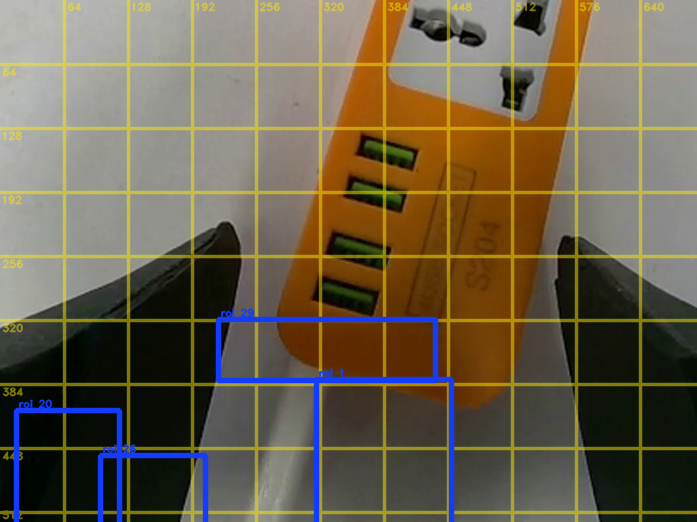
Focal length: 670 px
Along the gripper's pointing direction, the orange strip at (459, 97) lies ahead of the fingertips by 24 mm.
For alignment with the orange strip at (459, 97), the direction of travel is right.
